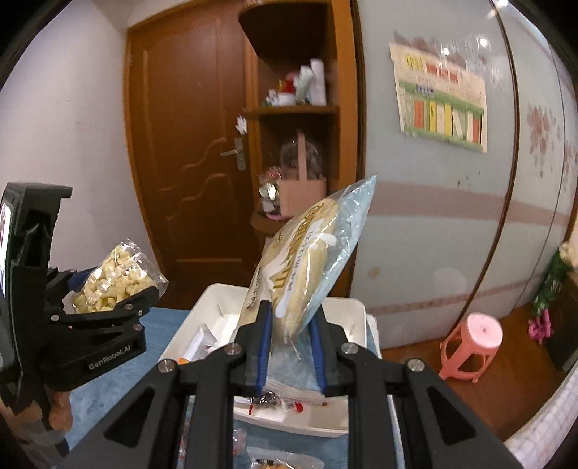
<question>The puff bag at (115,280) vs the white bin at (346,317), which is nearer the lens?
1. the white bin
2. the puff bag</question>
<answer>2. the puff bag</answer>
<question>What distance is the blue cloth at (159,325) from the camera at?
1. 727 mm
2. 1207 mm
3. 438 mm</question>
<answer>3. 438 mm</answer>
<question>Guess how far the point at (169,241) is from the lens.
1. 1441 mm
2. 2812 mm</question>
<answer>1. 1441 mm</answer>
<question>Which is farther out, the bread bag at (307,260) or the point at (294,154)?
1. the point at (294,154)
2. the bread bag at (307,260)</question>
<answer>1. the point at (294,154)</answer>
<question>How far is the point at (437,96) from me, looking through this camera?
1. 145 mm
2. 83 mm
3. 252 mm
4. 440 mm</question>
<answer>4. 440 mm</answer>
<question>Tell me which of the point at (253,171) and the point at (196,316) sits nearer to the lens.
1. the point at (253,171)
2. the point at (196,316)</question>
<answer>2. the point at (196,316)</answer>
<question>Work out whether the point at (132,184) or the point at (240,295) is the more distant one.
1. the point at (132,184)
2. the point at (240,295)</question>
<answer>1. the point at (132,184)</answer>
